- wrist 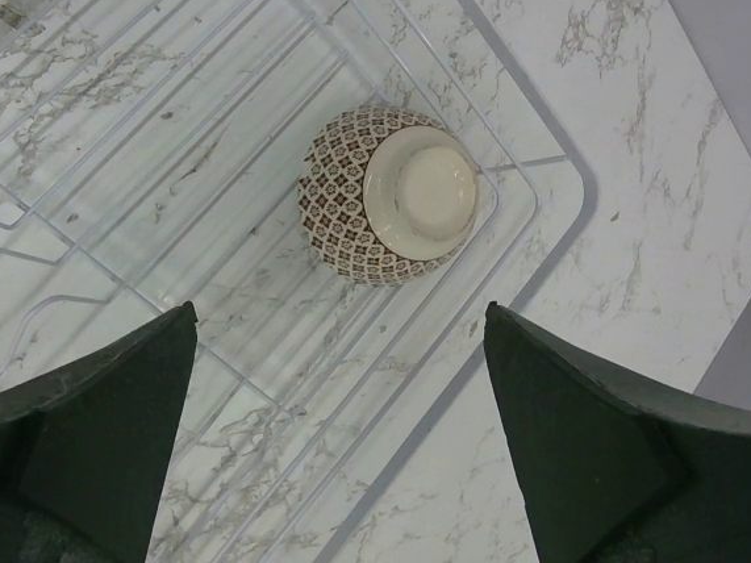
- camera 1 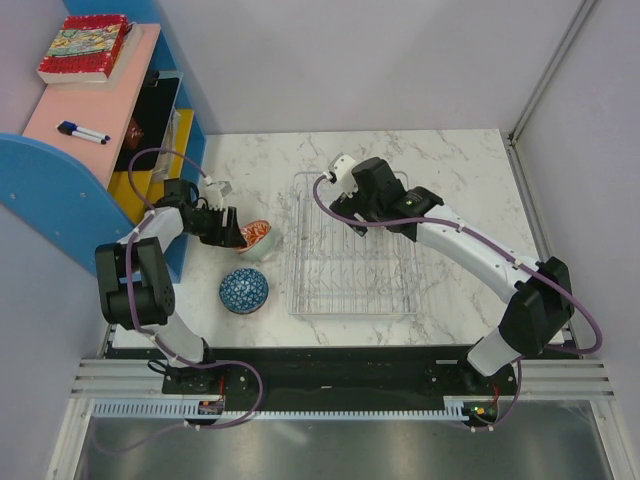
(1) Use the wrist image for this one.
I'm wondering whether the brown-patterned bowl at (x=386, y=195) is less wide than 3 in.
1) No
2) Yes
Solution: 1
